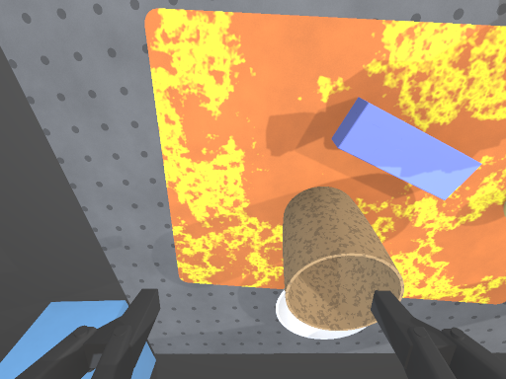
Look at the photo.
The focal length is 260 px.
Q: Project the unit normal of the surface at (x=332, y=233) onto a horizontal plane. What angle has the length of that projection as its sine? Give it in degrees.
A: 89
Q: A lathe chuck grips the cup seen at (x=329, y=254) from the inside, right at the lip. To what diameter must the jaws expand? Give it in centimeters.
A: 8.5
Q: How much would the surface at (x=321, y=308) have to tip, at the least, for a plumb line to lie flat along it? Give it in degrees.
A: 0
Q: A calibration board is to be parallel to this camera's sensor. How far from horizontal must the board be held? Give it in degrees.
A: 30
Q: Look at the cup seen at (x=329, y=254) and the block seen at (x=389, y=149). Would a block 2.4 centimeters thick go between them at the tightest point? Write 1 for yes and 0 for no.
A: 1
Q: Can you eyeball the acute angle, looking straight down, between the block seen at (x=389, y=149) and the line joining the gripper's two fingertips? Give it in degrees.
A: 24
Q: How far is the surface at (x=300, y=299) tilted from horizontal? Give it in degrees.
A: 90
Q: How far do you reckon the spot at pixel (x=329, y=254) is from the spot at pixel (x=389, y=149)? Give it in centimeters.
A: 10.9
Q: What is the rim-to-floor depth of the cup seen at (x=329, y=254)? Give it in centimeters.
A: 9.7
